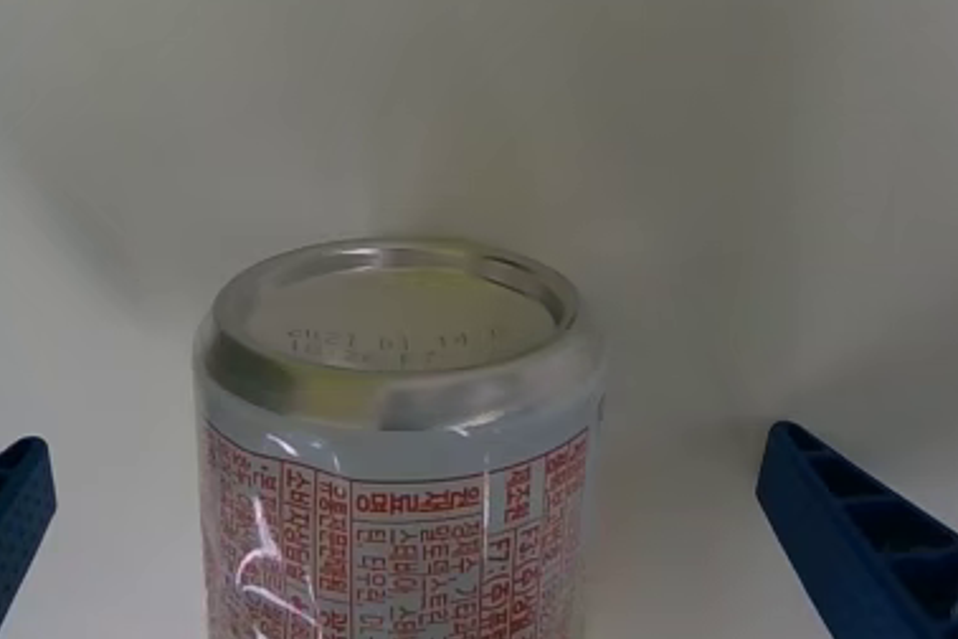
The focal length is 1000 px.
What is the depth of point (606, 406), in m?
0.147
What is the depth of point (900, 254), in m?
0.127
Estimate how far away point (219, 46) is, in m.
0.158
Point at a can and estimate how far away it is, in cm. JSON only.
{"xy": [396, 503], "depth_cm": 10.6}
